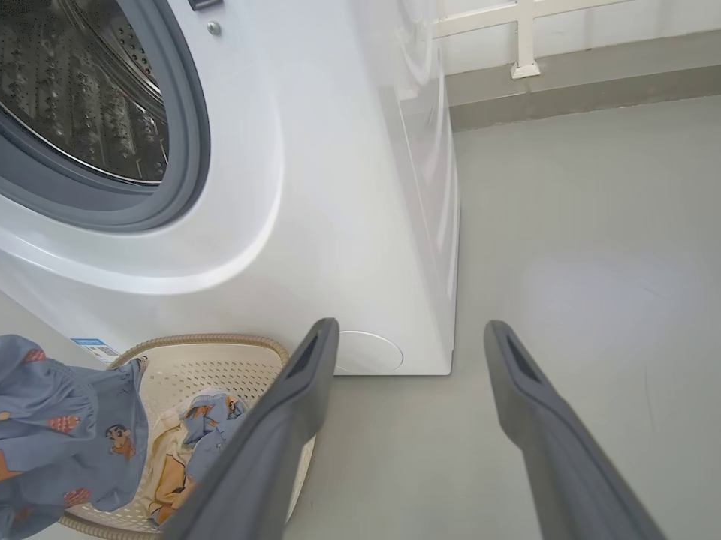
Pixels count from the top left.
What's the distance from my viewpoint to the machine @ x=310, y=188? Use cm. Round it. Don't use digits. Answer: thirty centimetres
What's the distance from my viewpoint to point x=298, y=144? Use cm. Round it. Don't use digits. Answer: twenty-seven centimetres
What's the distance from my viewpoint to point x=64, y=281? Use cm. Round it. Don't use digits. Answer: forty-eight centimetres
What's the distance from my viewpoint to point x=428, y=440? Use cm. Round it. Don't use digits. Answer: forty-five centimetres
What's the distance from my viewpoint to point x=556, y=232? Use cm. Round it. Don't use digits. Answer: sixty-two centimetres
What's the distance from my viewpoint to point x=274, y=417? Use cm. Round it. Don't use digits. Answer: seven centimetres
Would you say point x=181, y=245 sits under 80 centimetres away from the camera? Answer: yep
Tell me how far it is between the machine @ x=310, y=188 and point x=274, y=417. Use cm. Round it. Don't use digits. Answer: twenty-five centimetres
